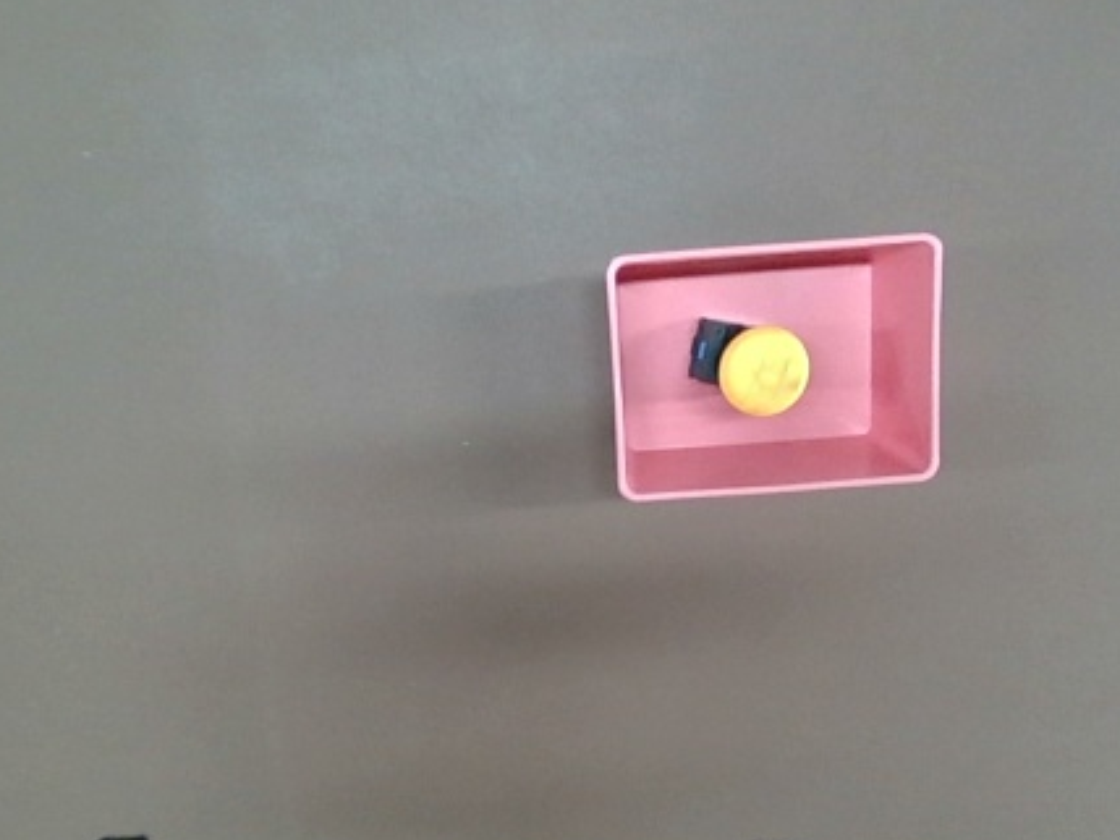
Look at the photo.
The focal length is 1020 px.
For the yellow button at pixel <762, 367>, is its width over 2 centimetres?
Yes.
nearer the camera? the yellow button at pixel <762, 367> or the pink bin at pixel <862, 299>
The yellow button.
